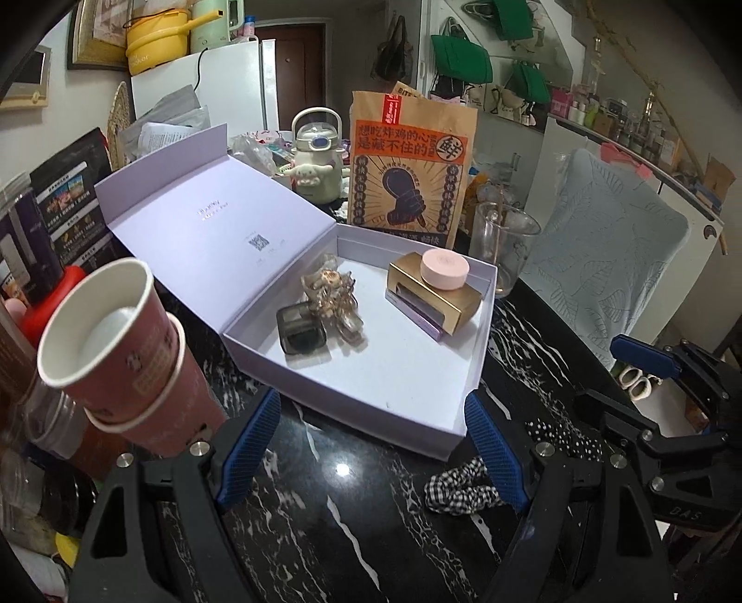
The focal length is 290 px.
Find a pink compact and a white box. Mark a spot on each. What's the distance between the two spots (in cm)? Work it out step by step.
Pink compact: at (444, 269), depth ≈ 27.2 cm
White box: at (186, 208), depth ≈ 27.6 cm
Gap across the image ≈ 30.7 cm
Depth gap = 27.6 - 27.2 = 0.4 cm
Straight-line distance = √(gap across the image² + depth gap²) = √(30.7² + 0.4²) = 30.7 cm
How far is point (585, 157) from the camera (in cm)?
56.7
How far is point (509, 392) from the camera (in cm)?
26.3
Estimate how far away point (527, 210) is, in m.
1.544
